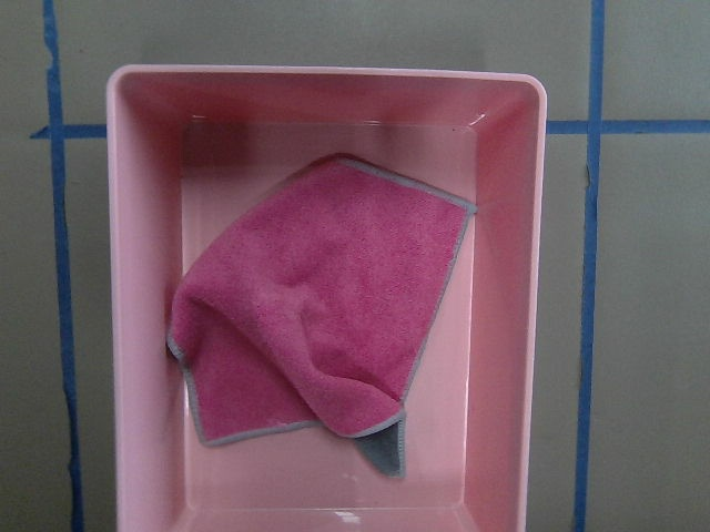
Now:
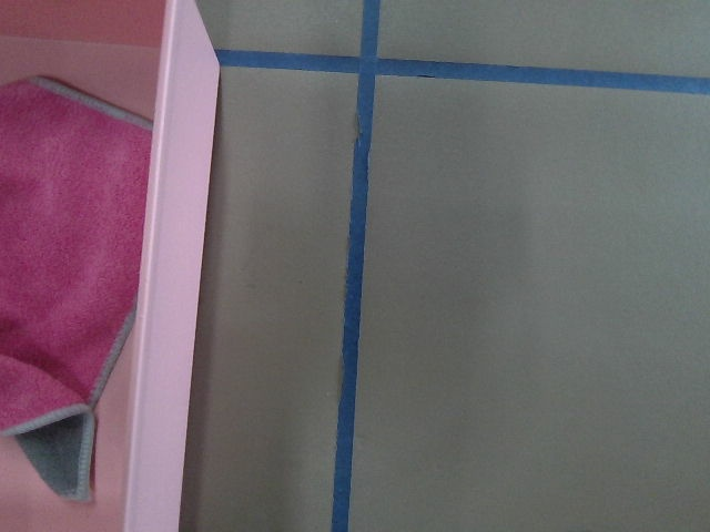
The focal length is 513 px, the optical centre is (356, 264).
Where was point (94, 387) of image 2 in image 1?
[402, 394]
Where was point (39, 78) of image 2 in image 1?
[340, 157]
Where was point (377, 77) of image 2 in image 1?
[602, 135]
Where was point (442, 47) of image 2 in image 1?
[651, 108]
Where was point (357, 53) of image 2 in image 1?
[586, 117]
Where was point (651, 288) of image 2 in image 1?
out of view
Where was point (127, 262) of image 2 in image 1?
[423, 298]
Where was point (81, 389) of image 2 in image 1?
[396, 397]
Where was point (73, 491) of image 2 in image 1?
[398, 471]
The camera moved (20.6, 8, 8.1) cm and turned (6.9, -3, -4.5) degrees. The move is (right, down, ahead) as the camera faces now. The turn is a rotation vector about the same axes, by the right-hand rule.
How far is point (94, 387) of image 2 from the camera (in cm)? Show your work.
In image 1: (402, 394)
Lens distortion: small
Corrected for the turn = (402, 394) rotated by (-6.9, 3, 4.5) degrees = (418, 468)
Parallax in x = 418 - 94 = 324 px
Pixels from centre = 418 - 356 = 62 px
Depth = (focal length * move right - pixels from centre * move ahead) / parallax = (513 * 20.6 - 62 * 8.1) / 324 = (10567.8 - 502.2) / 324 = 10065.6 / 324 = 31.1 cm
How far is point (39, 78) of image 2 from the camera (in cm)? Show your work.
In image 1: (340, 157)
Lens distortion: small
Corrected for the turn = (340, 157) rotated by (-6.9, 3, 4.5) degrees = (373, 220)
Parallax in x = 373 - 39 = 334 px
Pixels from centre = 373 - 356 = 17 px
Depth = (focal length * move right - pixels from centre * move ahead) / parallax = (513 * 20.6 - 17 * 8.1) / 334 = (10567.8 - 137.7) / 334 = 10430.1 / 334 = 31.2 cm
